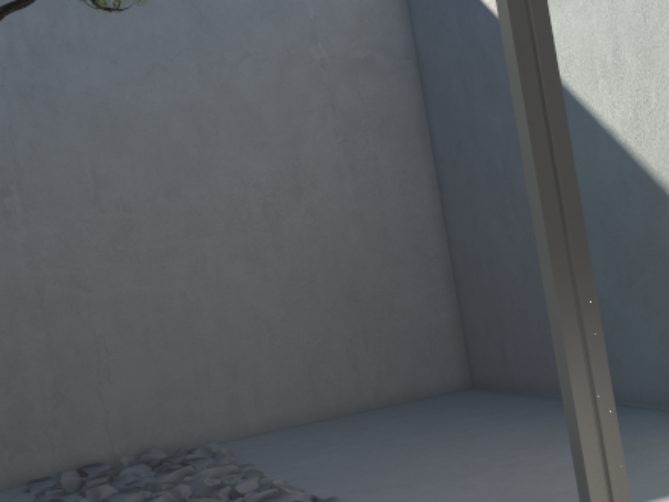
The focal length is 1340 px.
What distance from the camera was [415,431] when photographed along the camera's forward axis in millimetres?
6392

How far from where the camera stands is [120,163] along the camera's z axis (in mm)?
7042

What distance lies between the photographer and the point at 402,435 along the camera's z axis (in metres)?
6.32

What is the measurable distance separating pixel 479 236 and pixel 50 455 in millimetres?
2525

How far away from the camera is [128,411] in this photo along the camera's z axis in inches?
275

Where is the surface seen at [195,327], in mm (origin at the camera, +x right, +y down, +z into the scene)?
(-739, 408, 7134)

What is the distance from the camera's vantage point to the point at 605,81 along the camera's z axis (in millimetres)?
1287

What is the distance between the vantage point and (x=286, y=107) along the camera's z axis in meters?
7.36

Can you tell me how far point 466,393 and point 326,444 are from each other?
4.20 ft

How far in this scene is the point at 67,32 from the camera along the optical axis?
22.9ft

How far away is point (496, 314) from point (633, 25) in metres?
5.96

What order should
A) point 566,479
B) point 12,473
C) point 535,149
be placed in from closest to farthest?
point 535,149 → point 566,479 → point 12,473

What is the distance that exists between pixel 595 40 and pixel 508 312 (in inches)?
230

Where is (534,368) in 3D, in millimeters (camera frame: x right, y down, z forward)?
(1026, 605, 6906)

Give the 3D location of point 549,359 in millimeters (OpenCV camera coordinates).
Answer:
(1077, 544, 6737)

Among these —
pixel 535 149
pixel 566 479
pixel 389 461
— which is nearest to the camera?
pixel 535 149

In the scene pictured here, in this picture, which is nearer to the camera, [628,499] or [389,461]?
[628,499]

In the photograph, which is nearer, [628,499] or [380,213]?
[628,499]

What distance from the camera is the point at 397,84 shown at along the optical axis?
7.59 meters

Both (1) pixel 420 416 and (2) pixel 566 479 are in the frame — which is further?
(1) pixel 420 416

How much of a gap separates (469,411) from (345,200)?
143 cm

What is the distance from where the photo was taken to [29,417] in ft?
22.4

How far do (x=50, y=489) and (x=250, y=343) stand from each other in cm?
138
